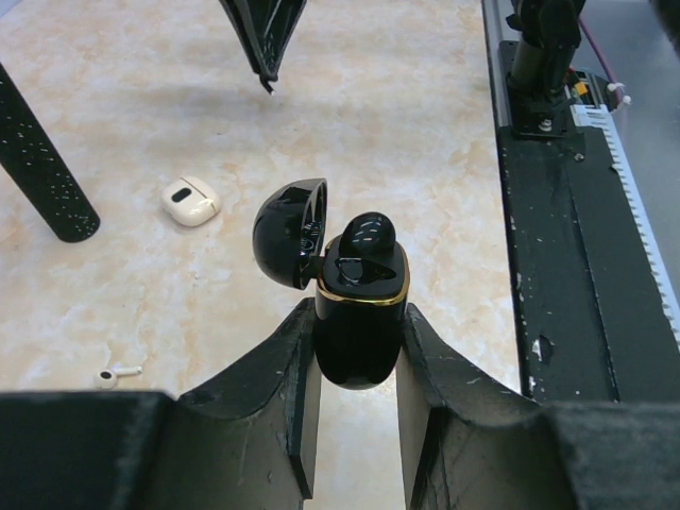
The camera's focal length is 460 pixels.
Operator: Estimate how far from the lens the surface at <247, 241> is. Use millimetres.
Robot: 418 millimetres, roughly.
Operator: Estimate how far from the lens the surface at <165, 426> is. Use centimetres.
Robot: It's 3.9 centimetres away.
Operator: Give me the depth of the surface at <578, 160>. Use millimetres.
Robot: Maybe 463 millimetres.
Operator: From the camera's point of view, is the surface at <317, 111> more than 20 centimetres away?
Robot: Yes.
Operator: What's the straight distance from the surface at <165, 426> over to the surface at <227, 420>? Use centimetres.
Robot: The distance is about 0.7 centimetres.
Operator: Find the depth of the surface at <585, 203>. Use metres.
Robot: It's roughly 0.429 metres from the lens.
